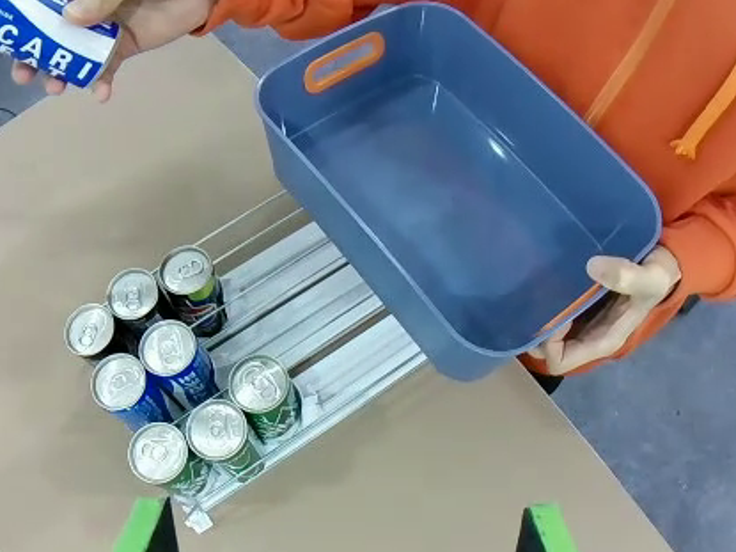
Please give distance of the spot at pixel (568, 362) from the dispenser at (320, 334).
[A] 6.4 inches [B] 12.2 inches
B
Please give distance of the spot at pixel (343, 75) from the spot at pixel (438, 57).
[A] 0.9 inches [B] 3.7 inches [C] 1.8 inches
B
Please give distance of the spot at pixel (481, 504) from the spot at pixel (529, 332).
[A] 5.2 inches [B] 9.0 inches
B
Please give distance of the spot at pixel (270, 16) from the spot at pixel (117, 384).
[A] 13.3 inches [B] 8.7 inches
A
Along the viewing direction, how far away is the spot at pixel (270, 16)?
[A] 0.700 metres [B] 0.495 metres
B
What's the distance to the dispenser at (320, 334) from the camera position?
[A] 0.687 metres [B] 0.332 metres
A
